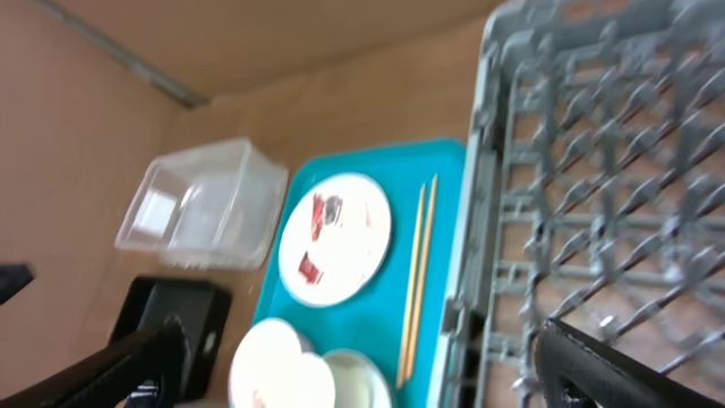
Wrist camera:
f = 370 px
larger camera distance point (x=156, y=137) or point (x=399, y=337) - Point (x=156, y=137).
point (x=278, y=336) to point (x=419, y=324) straight line - 18.4 cm.
point (x=683, y=94) camera depth - 34.5 cm.
point (x=419, y=324) z distance from camera - 41.0 cm.
estimated depth of point (x=520, y=32) - 40.6 cm.
viewer distance to point (x=155, y=222) - 74.2 cm.
